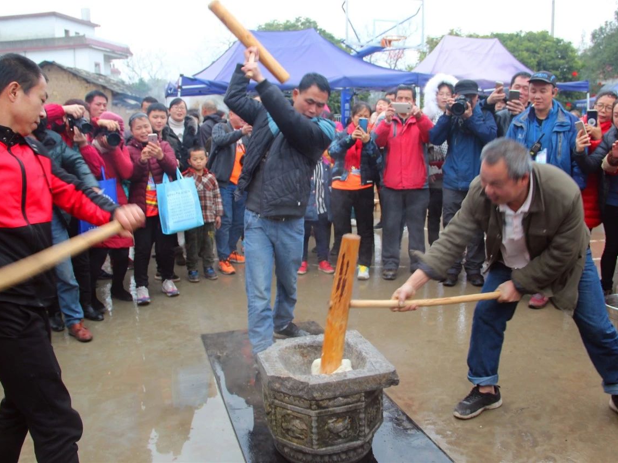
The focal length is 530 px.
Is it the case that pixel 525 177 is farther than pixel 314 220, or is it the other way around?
pixel 314 220

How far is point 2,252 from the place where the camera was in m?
2.16

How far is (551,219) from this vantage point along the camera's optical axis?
2746 mm

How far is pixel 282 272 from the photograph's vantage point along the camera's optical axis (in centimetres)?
392

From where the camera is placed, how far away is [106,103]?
525 cm

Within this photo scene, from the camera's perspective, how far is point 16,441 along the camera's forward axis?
232 cm

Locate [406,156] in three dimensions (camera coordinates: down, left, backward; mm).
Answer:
(-789, -1029, -5595)

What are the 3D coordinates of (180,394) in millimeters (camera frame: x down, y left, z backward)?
(1057, 828, -3464)

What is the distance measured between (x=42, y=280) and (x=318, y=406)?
4.32 ft

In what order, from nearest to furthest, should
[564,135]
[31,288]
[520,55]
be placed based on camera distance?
[31,288], [564,135], [520,55]

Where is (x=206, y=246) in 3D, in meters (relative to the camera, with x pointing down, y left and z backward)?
(0.16, 1.14, -5.96)

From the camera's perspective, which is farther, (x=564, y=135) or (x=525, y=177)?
(x=564, y=135)

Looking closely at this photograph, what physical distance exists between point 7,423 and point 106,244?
265 cm

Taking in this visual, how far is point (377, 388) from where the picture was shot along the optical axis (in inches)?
99.2

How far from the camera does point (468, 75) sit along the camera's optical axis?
11413mm

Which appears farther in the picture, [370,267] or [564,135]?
[370,267]

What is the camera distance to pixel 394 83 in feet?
31.9

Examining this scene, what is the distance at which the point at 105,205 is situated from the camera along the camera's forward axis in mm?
2572

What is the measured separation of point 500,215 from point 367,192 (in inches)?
122

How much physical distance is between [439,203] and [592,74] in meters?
18.5

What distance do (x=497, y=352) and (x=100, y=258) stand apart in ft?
11.5

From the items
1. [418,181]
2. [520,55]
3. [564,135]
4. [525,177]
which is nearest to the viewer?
[525,177]

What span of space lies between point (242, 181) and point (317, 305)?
1858 mm
